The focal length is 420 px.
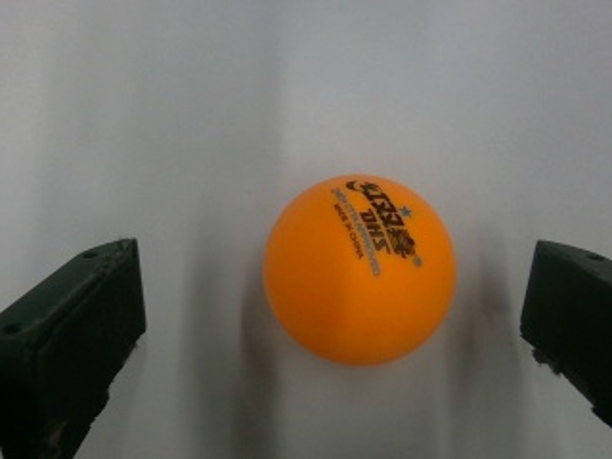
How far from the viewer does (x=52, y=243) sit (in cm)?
12.0

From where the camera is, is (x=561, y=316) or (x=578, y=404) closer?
(x=561, y=316)

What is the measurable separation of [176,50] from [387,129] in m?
0.068

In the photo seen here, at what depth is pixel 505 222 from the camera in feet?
0.362

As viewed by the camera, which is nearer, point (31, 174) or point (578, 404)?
point (578, 404)

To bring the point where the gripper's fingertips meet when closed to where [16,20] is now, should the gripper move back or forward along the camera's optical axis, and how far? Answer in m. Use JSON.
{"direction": "forward", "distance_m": 0.018}

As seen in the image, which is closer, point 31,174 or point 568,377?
point 568,377

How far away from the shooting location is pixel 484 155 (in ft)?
0.372

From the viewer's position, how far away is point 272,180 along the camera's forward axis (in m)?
0.117

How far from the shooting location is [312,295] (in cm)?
7.6

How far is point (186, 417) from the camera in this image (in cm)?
10.9

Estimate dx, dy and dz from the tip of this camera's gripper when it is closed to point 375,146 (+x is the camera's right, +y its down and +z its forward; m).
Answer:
(0.012, -0.031, 0.003)

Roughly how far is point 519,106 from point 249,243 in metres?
0.083

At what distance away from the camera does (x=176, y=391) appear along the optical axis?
111 millimetres

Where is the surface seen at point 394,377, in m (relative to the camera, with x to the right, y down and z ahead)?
(0.023, 0.038, 0.107)

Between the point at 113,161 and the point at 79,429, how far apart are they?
8.2cm

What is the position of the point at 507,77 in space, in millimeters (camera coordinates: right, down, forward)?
(56, -42, 116)

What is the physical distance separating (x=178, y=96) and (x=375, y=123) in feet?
0.193

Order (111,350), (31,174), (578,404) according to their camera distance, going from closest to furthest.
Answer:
(111,350)
(578,404)
(31,174)

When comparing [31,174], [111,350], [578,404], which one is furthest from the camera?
[31,174]

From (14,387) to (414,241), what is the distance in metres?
0.063

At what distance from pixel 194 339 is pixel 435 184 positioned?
7.8 centimetres

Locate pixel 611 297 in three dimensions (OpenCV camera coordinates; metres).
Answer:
(0.051, 0.011, 0.070)

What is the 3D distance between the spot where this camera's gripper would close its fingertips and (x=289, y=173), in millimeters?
26

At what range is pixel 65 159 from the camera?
0.123m

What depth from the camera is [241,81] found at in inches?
4.82

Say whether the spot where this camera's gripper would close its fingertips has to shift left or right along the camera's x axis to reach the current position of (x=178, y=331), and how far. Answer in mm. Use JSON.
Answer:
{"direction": "left", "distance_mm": 42}
